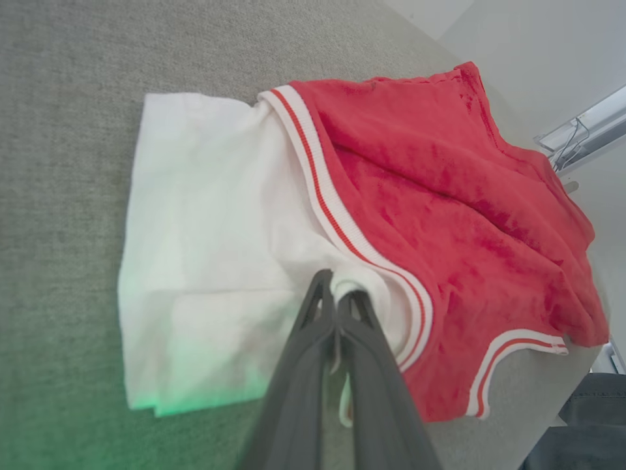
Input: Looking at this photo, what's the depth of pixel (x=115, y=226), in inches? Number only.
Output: 4.3
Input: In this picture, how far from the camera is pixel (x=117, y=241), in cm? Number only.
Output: 10.8
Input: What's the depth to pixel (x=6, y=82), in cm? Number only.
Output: 11.1
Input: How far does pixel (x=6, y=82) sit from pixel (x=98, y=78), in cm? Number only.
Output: 2.8
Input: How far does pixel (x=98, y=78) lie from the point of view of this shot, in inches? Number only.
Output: 5.0
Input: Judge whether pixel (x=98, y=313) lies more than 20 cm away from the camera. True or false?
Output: False
